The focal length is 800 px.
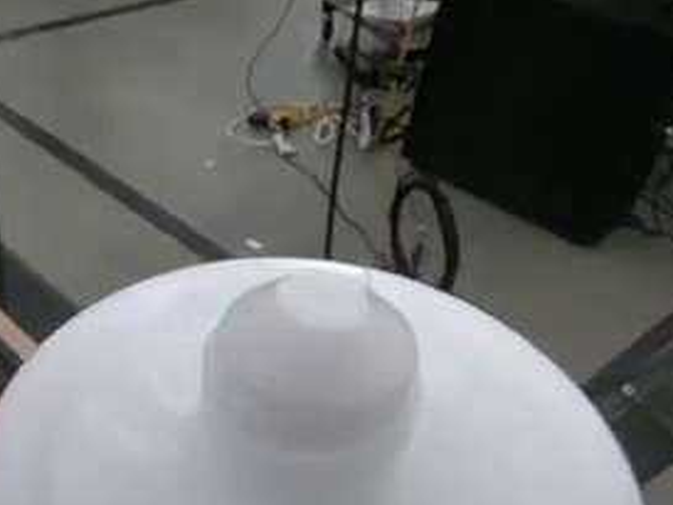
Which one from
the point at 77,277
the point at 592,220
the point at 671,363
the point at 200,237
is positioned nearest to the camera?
the point at 671,363

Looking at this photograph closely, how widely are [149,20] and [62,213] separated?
137.7cm

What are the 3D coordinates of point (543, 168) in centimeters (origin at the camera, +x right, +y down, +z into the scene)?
(50.5, -20.7, 218.5)

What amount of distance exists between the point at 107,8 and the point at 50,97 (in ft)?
2.67

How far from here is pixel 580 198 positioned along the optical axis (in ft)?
7.11

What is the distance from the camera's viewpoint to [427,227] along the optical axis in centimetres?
204.2

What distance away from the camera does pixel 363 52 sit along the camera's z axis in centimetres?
291.6

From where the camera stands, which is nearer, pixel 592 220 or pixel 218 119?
pixel 592 220

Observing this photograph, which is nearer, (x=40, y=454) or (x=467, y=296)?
(x=40, y=454)

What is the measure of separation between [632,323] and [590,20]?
27.32 inches

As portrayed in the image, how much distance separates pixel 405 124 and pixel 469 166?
1.130 ft

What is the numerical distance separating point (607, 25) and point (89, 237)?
4.201ft

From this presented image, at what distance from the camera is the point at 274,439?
0.05m

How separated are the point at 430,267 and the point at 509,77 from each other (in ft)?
1.77

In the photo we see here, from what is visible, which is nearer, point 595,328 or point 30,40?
point 595,328

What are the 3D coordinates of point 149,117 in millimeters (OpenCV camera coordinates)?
(-583, -422, 2452)

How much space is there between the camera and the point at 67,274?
1766 mm

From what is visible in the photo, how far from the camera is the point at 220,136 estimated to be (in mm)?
2414

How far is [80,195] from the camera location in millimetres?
2038

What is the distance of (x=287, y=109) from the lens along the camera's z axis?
2.59 metres

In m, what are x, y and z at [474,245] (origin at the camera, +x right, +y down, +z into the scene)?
(0.332, -0.015, 2.125)

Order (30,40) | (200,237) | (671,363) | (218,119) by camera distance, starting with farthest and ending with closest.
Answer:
1. (30,40)
2. (218,119)
3. (200,237)
4. (671,363)

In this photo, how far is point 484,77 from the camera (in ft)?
7.14
